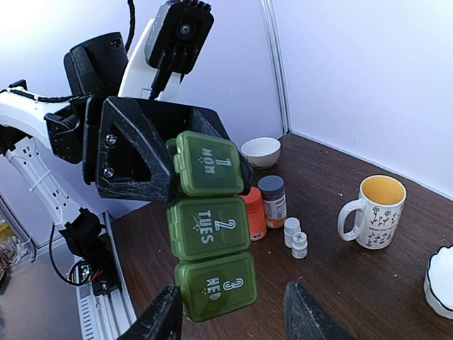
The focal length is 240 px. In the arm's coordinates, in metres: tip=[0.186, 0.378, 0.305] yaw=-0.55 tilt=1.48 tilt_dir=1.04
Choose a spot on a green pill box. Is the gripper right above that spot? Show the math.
Green pill box: pixel (217, 287)
Where the gripper would land: (241, 314)
Error right in the picture ≈ -0.009 m
Error up in the picture ≈ 0.009 m
Picture right, in the arm's axes = (cos(yaw), sin(yaw)) = (cos(-0.55), sin(-0.55)) = (0.853, -0.523)
Picture up, in the arm's axes = (-sin(yaw), cos(yaw)) = (0.523, 0.853)
Move = error right × picture right + error up × picture up = -0.009 × (0.853, -0.523) + 0.009 × (0.523, 0.853) = (-0.003, 0.012) m
Goal = tip + move = (0.186, 0.378) + (-0.003, 0.012) = (0.183, 0.390) m
Distance to move = √((-0.003)² + 0.012²) = 0.012 m
Lined up (within 0.02 m)? 0.012 < 0.02, so yes
